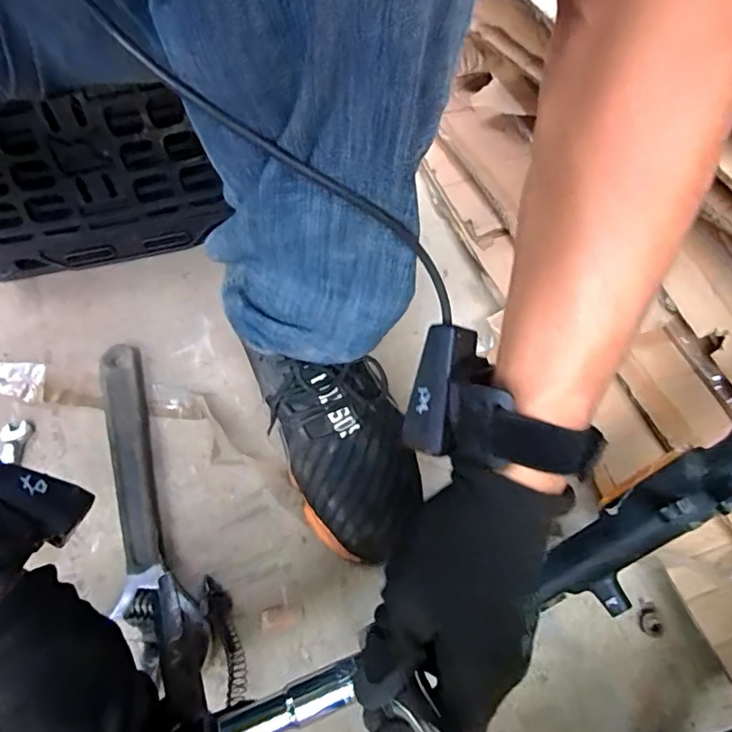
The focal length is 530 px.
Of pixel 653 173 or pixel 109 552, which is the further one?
pixel 109 552

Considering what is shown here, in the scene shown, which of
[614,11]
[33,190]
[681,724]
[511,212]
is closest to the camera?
[614,11]

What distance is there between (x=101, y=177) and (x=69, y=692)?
410mm

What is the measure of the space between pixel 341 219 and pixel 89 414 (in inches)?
13.26

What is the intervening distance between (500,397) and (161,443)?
338mm

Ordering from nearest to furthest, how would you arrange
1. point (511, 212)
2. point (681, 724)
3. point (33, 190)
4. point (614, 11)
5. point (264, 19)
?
point (264, 19) < point (614, 11) < point (681, 724) < point (33, 190) < point (511, 212)

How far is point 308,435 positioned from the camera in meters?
0.39

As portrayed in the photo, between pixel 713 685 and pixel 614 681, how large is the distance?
7.0 cm

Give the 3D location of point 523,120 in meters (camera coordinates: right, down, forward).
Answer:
(0.175, -0.273, 0.589)

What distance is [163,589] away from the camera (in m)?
0.28

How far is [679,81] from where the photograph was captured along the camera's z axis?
0.18 m

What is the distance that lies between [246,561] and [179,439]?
123 mm

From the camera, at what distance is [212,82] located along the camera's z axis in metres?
0.20

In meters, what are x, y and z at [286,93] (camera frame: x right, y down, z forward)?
(-0.028, -0.097, 0.188)

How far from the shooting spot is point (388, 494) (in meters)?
0.38

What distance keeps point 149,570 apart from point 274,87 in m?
0.35

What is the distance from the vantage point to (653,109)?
0.19m

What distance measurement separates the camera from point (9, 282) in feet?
1.77

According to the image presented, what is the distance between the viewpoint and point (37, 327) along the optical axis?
0.52 m

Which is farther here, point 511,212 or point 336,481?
point 511,212

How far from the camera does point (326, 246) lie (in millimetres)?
269

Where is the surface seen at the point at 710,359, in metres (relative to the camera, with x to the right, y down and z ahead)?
(0.284, -0.005, 0.438)

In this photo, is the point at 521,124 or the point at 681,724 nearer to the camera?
the point at 681,724
